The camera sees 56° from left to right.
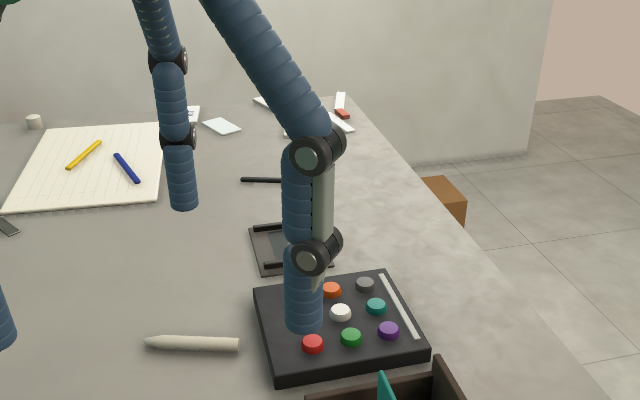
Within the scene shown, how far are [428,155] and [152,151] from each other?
6.145 feet

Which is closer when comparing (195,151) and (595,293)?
(195,151)

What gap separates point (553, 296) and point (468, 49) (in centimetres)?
117.1

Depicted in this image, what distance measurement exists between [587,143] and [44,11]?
2563 mm

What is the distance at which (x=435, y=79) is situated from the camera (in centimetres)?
267.4

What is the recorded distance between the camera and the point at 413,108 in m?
2.71

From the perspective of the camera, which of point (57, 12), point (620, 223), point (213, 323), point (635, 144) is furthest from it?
point (635, 144)

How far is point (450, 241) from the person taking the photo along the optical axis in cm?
91.1

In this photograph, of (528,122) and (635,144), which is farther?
(635,144)

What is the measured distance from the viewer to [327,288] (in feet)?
2.49

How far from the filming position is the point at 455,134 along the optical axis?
9.295ft

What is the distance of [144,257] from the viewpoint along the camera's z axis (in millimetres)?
876

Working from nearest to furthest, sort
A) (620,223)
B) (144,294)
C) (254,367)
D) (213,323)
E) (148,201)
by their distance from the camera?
(254,367) → (213,323) → (144,294) → (148,201) → (620,223)

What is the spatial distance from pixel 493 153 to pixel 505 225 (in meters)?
0.63

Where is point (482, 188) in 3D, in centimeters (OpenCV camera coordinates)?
(71.8, -5.1, 267.8)

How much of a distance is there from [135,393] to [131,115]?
0.85 meters

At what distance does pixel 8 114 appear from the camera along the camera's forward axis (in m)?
2.31

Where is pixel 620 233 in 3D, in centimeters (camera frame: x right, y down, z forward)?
(116.5, 13.0, 235.0)

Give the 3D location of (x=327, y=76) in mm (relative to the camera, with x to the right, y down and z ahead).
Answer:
(31, -519, 2546)

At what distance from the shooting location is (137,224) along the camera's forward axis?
3.138ft

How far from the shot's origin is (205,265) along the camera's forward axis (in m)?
0.86

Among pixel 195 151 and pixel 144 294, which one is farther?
pixel 195 151

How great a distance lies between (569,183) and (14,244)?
2404 millimetres
